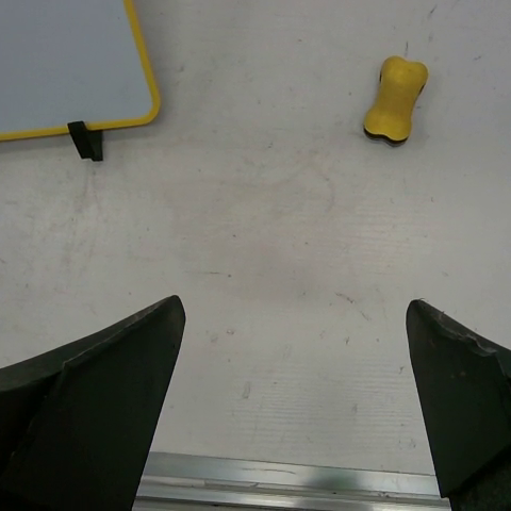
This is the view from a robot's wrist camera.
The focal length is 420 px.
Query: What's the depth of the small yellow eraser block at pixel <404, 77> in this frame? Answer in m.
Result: Roughly 0.354 m.
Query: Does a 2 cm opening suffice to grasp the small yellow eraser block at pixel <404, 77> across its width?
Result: no
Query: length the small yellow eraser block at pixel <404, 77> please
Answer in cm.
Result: That's around 7.1 cm.
